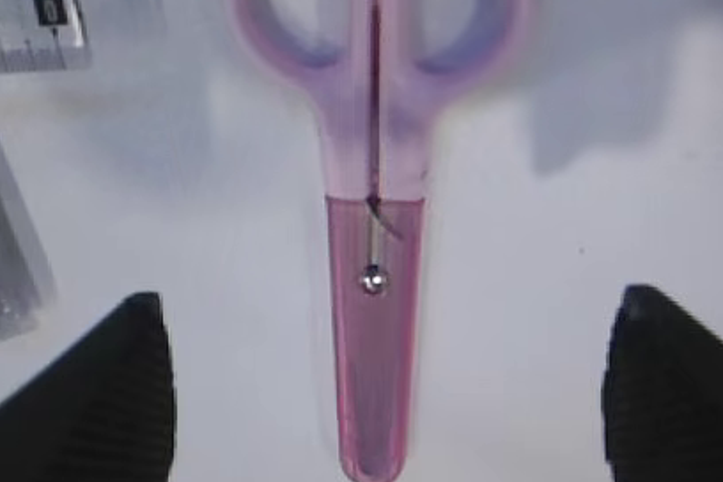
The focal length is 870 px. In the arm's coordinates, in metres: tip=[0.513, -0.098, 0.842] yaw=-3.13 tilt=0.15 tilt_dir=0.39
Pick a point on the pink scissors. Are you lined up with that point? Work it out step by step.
Pink scissors: pixel (376, 185)
Where the gripper would land: (412, 164)
Error right in the picture ≈ -0.006 m
Error up in the picture ≈ -0.004 m
Picture right, in the arm's axes = (cos(yaw), sin(yaw)) = (cos(-3.13), sin(-3.13)) = (-1.000, -0.012)
Picture up, in the arm's axes = (-sin(yaw), cos(yaw)) = (0.012, -1.000)
Move = error right * picture right + error up * picture up = -0.006 * (-1.000, -0.012) + (-0.004) * (0.012, -1.000) = (0.006, 0.004) m
Goal = tip + move = (0.513, -0.098) + (0.006, 0.004) = (0.519, -0.094) m
Distance to move = sqrt(0.006^2 + 0.004^2) = 0.007 m
Lined up (within 0.02 m)? 0.007 < 0.02, so yes
